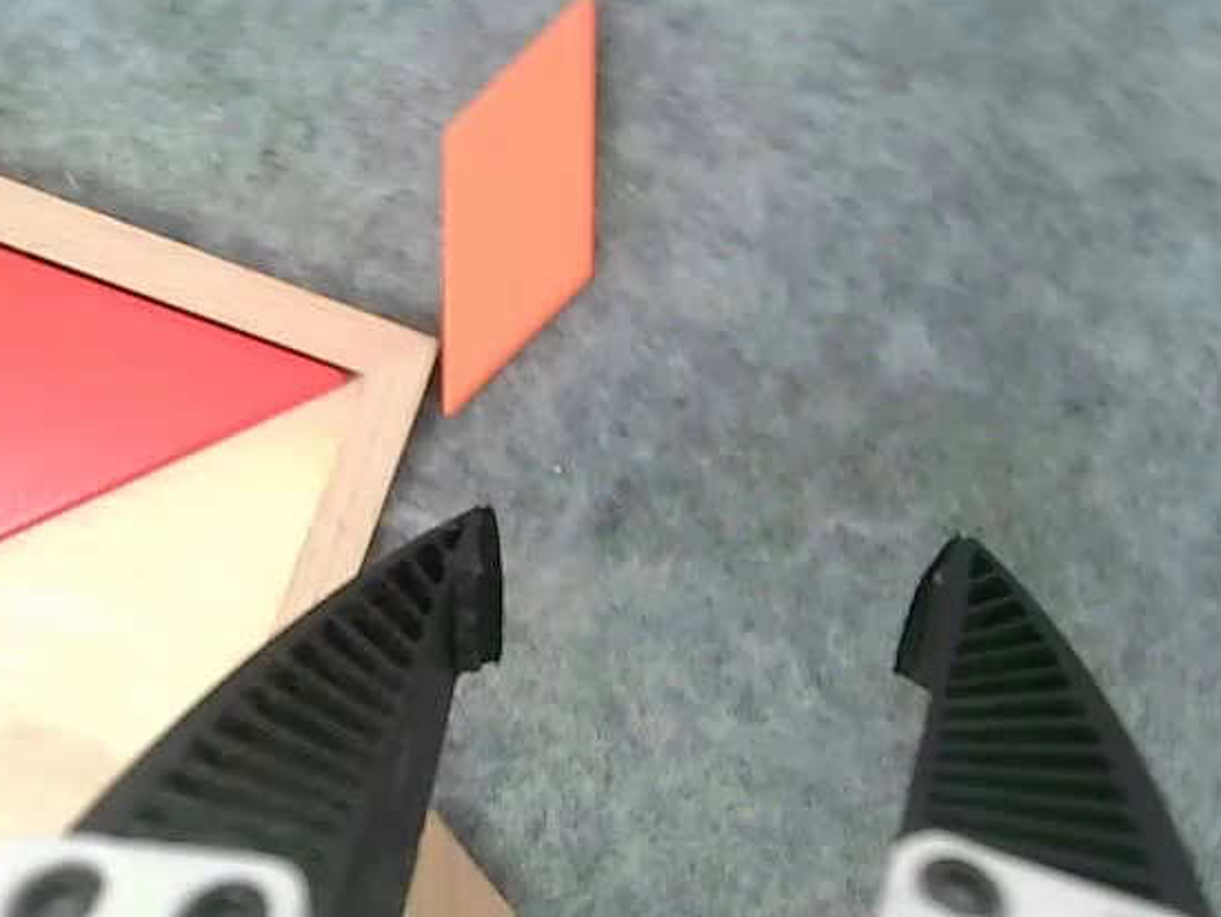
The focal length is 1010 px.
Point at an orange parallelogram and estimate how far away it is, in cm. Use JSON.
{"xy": [518, 209], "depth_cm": 17.6}
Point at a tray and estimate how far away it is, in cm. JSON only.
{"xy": [365, 447], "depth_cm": 17.5}
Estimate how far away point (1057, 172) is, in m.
0.192
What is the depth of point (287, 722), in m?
0.093
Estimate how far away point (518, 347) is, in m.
0.180
